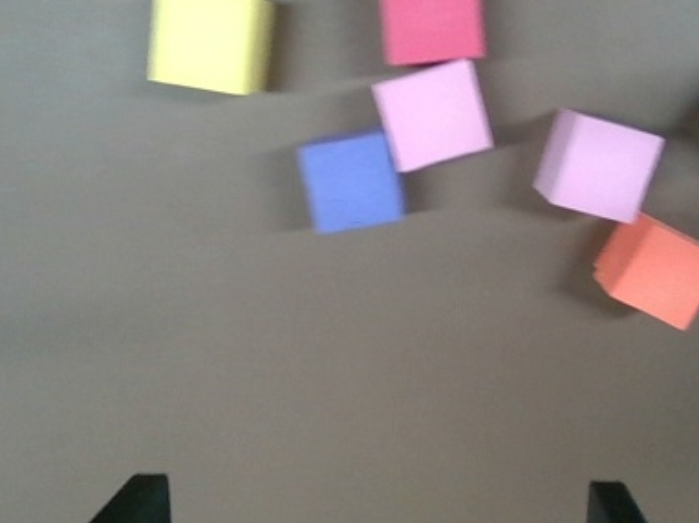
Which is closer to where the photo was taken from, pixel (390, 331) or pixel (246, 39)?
pixel (246, 39)
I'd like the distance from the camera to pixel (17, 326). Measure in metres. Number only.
0.586
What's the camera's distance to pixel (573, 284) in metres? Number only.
0.544
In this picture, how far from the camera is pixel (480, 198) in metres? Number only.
0.532
